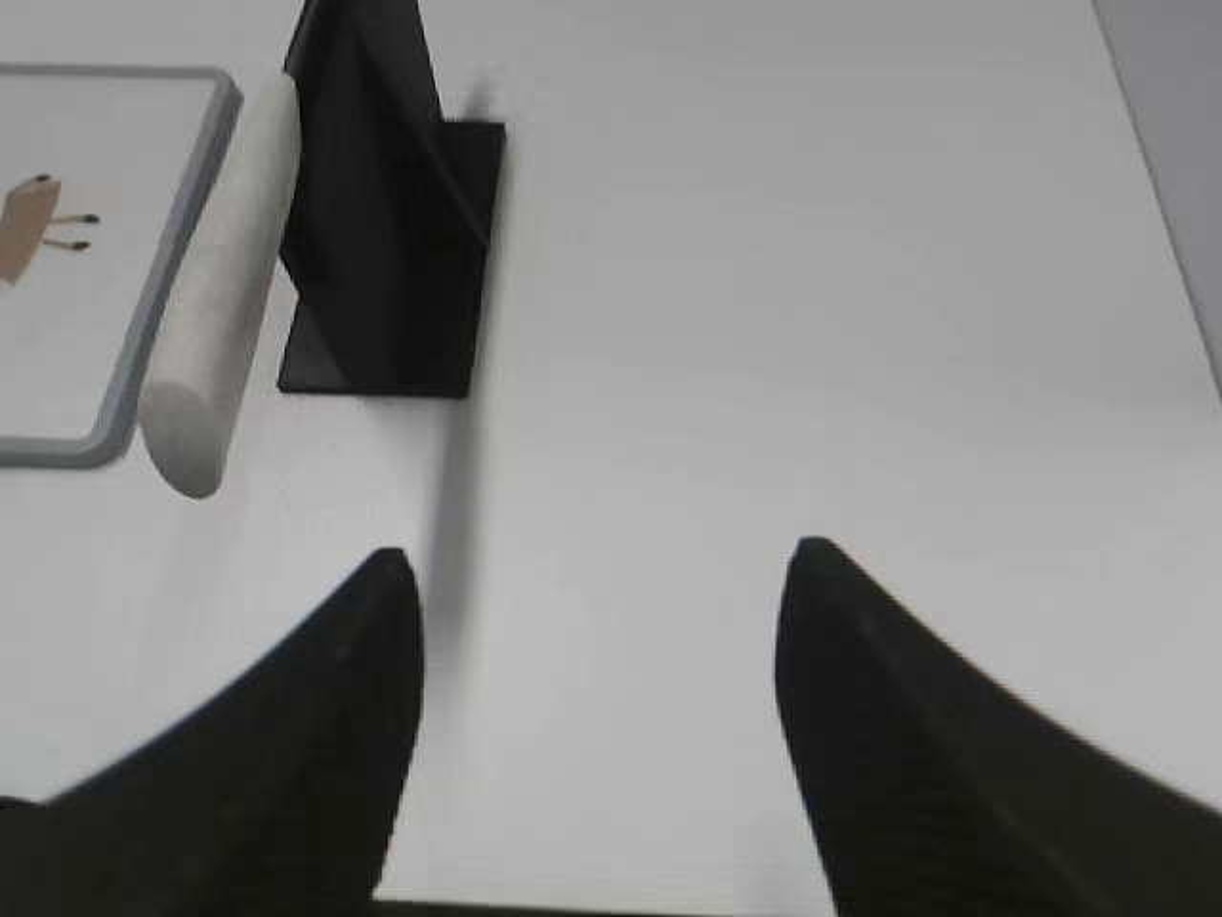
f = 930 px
<question>Estimate the distance from the camera to the handle.</question>
<answer>231 mm</answer>
<question>Can you estimate how wide the handle actually is?</question>
<answer>22 mm</answer>
